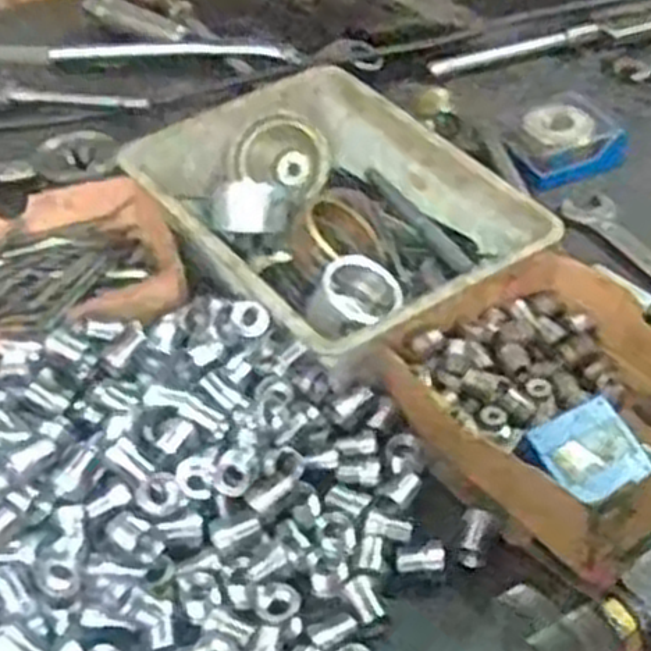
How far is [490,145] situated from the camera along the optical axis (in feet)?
2.63

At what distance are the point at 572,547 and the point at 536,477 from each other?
0.04m

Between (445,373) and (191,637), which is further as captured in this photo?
(445,373)

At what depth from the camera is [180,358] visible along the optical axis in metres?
0.60

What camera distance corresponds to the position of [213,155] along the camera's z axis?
0.74 m

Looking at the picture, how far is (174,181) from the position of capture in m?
0.72

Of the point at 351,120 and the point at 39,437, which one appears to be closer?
the point at 39,437

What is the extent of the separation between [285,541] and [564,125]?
0.41 m

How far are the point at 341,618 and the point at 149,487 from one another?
0.11 metres

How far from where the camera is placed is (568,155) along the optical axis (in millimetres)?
769

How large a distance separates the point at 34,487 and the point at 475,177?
32.8 centimetres

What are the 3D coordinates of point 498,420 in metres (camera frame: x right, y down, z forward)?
(0.094, 0.052, 0.589)

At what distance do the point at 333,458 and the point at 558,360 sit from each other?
0.465 feet

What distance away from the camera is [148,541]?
1.705 feet

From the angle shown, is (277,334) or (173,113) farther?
(173,113)

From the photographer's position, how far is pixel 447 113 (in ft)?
2.68

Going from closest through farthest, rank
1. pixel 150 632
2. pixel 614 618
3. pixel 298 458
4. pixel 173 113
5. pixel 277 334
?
pixel 614 618 < pixel 150 632 < pixel 298 458 < pixel 277 334 < pixel 173 113

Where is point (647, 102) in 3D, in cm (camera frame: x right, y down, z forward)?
(25.3, -17.5, 84.9)

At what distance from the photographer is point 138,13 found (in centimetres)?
96.1

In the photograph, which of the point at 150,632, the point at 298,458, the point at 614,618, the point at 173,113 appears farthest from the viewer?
the point at 173,113

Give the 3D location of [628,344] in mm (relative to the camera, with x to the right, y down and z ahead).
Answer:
(172, 11, 614)

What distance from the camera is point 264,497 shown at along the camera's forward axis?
0.54m

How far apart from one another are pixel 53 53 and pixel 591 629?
30.26 inches
